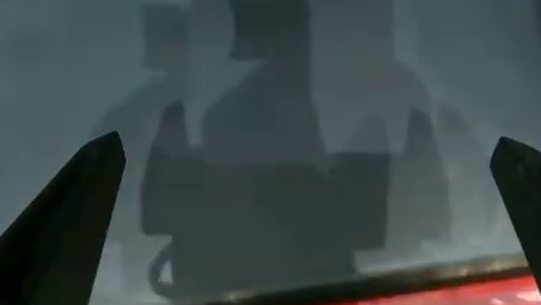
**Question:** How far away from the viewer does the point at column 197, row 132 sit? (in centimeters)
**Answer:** 18.3 cm

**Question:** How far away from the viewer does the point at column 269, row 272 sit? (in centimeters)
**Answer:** 17.4 cm

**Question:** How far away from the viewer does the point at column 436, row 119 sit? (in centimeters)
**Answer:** 18.3 cm

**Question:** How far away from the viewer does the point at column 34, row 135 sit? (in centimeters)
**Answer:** 18.3 cm

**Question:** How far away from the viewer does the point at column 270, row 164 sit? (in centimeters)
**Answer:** 18.1 cm

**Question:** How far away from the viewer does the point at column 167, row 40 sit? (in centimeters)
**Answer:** 18.8 cm

